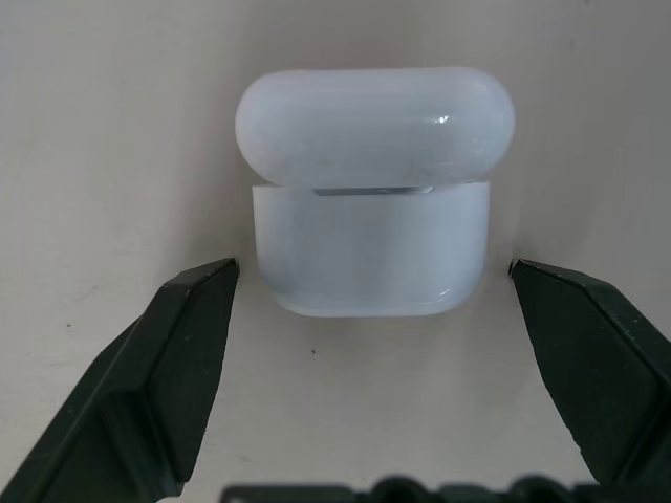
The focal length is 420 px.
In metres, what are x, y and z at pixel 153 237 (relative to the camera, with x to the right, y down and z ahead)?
(-0.045, -0.004, 0.101)

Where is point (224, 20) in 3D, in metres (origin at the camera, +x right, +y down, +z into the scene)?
(-0.024, -0.051, 0.090)

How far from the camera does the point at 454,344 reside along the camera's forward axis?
0.105m

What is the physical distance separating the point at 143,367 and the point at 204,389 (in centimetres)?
1.8

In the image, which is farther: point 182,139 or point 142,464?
point 182,139

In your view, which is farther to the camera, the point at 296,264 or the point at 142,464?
the point at 296,264

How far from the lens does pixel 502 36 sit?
0.091 m

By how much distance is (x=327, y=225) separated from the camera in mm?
79

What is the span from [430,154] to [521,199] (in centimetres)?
4.2

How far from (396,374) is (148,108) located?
8.8cm

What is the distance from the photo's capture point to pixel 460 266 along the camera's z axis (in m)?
0.082

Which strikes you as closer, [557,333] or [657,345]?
[657,345]

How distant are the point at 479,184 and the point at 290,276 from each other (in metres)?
0.042

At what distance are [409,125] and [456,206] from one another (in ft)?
0.063

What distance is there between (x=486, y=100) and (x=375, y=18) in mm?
37

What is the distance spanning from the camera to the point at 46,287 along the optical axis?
0.345 ft

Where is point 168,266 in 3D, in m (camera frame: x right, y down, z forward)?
(-0.041, 0.003, 0.102)

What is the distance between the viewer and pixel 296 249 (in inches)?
3.27

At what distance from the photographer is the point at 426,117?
2.69 inches

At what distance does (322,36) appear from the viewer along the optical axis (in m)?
0.090

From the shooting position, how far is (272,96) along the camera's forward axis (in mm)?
69
